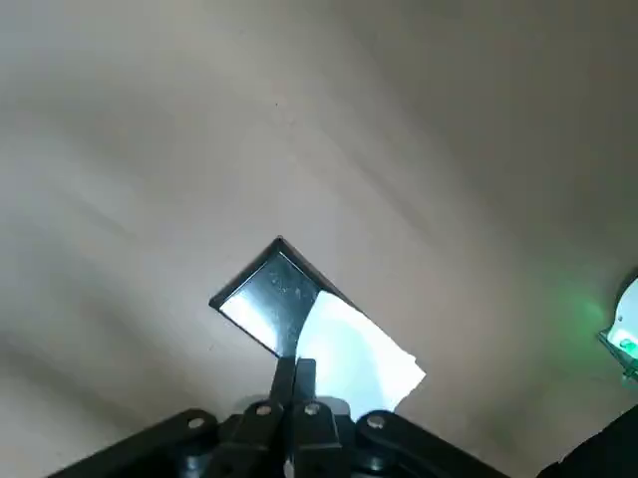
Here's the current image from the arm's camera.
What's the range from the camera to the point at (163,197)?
46.5 cm.
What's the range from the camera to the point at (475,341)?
59.6 cm.
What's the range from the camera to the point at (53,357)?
52.6 cm.
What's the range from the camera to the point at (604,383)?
66.2 cm.
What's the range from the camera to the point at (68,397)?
55.1 cm.
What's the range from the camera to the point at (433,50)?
43.7 cm.
